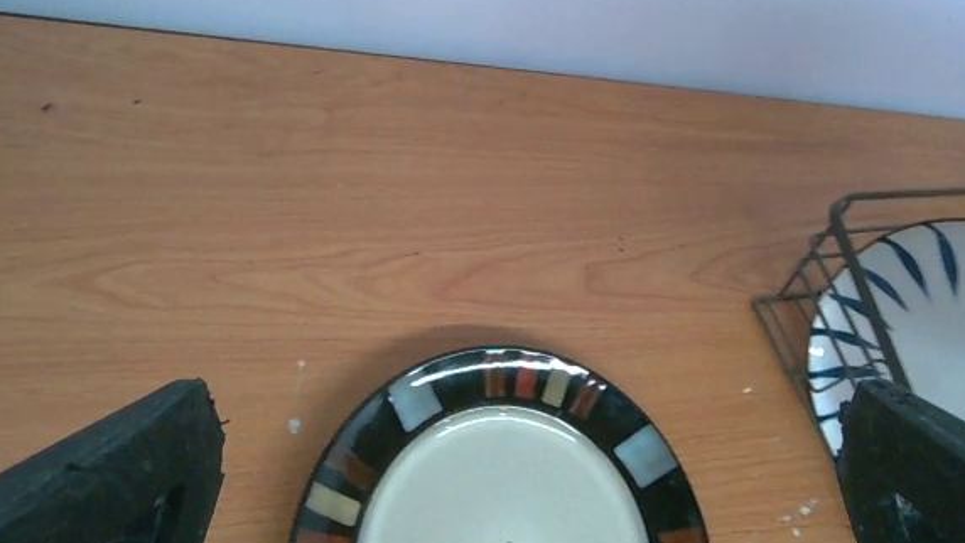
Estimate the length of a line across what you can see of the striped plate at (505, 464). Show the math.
Actual size ≈ 20.1 cm
Opposite edges: (318, 464), (677, 464)
Apparent size = 677 - 318 = 359 px
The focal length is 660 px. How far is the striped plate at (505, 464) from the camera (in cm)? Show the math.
Depth = focal length × actual size / apparent size = 660 × 20.1 / 359 = 37.0 cm
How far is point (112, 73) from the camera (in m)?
0.446
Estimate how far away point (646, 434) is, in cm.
38.9
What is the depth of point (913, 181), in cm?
66.2
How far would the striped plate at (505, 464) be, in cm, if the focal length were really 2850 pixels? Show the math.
Depth = focal length × actual size / apparent size = 2850 × 20.1 / 359 = 159.6 cm
